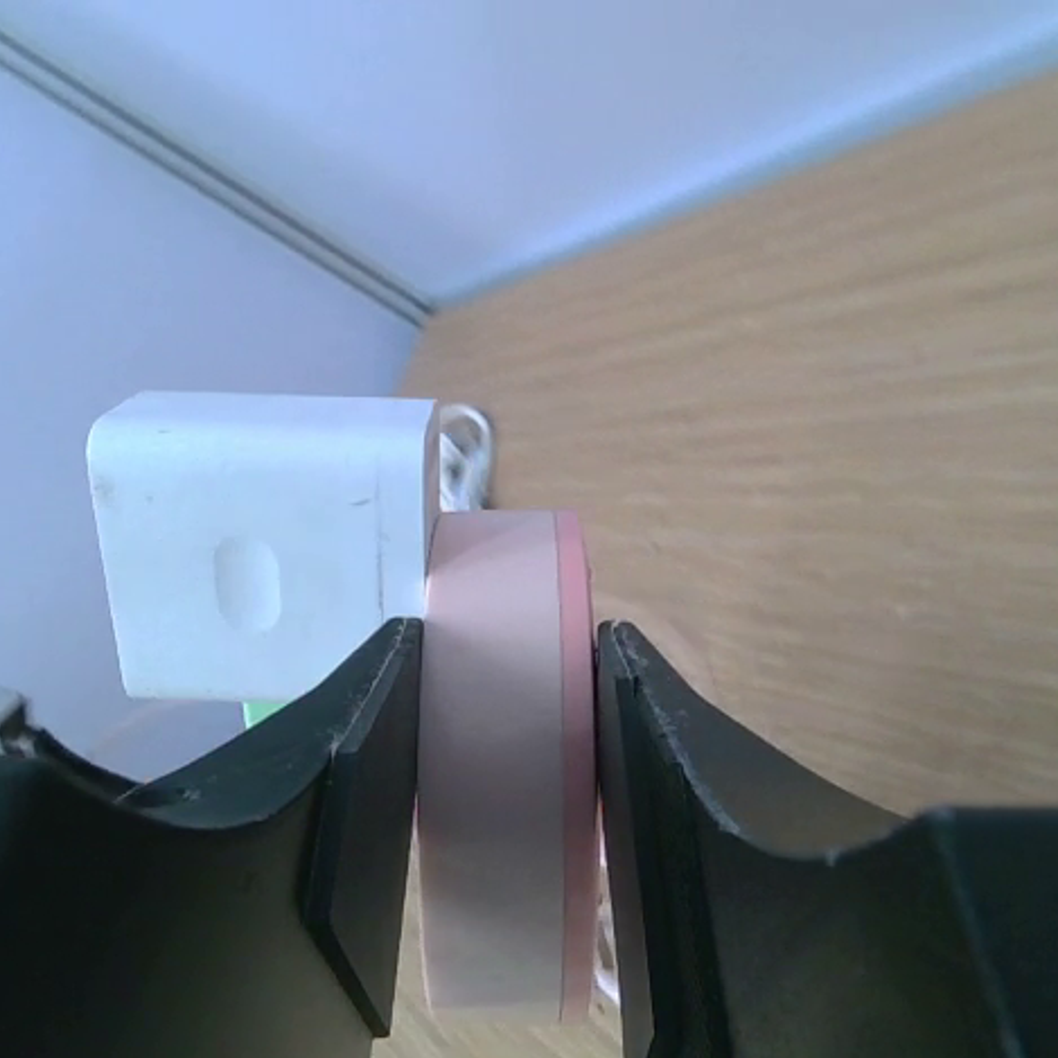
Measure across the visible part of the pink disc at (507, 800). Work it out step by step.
Actual span ≈ 8.0 cm
Edges: (507, 513), (507, 1014)
Apparent span = 1014 − 513 = 501 px
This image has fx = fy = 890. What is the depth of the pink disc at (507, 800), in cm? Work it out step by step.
Distance = focal length × actual span / apparent span = 890 × 8.0 / 501 = 14.2 cm
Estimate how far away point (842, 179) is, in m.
0.478
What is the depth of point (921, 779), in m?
0.305
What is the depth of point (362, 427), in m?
0.139
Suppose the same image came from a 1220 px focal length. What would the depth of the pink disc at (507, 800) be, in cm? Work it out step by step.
Distance = focal length × actual span / apparent span = 1220 × 8.0 / 501 = 19.5 cm
